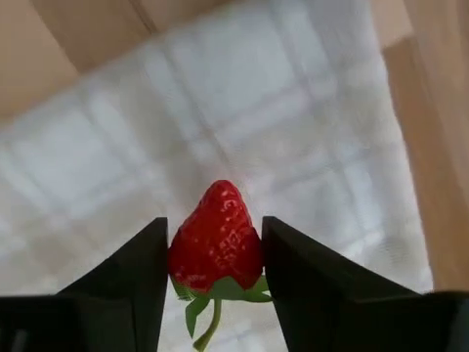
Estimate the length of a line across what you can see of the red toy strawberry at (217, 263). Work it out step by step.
Actual size ≈ 2.9 cm
Edge pixels: (171, 279), (261, 249)
Size in the image = sqrt((261 - 171)^2 + (279 - 249)^2) = 95 px
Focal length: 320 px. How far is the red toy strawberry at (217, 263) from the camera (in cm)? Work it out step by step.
Depth = focal length * actual size / size in the image = 320 * 2.9 / 95 = 9.8 cm
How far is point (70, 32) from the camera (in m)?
0.14
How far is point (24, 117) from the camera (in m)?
0.13
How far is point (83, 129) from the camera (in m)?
0.13
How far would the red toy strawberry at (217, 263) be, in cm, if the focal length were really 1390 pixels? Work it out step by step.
Depth = focal length * actual size / size in the image = 1390 * 2.9 / 95 = 42.4 cm
